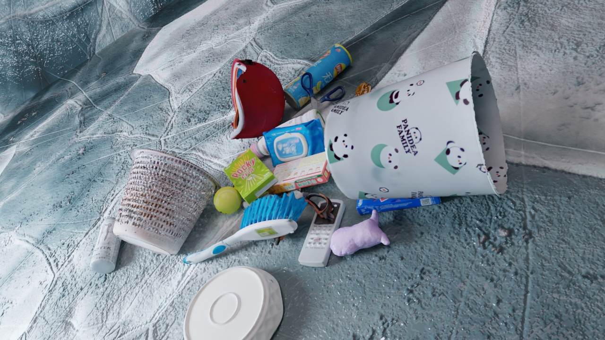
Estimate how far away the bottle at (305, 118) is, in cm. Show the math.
Opposite edges: (252, 151), (321, 115)
Real size across the line of sight: about 19.5 cm
Size in the image = sqrt((321 - 252)^2 + (151 - 115)^2) = 78 px
Focal length: about 430 px
Depth = focal length * real size / size in the image = 430 * 19.5 / 78 = 107.5 cm
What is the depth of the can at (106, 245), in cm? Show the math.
Opposite edges: (114, 218), (100, 273)
Real size across the line of sight: about 14.7 cm
Size in the image = sqrt((114 - 100)^2 + (273 - 218)^2) = 57 px
Depth = focal length * real size / size in the image = 430 * 14.7 / 57 = 110.9 cm
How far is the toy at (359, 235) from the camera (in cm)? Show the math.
Opposite edges: (330, 248), (379, 227)
Real size across the line of sight: about 9.8 cm
Size in the image = sqrt((379 - 330)^2 + (248 - 227)^2) = 53 px
Depth = focal length * real size / size in the image = 430 * 9.8 / 53 = 79.5 cm
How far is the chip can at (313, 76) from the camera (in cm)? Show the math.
Opposite edges: (286, 102), (347, 49)
Real size across the line of sight: about 22.3 cm
Size in the image = sqrt((347 - 286)^2 + (102 - 49)^2) = 81 px
Depth = focal length * real size / size in the image = 430 * 22.3 / 81 = 118.4 cm
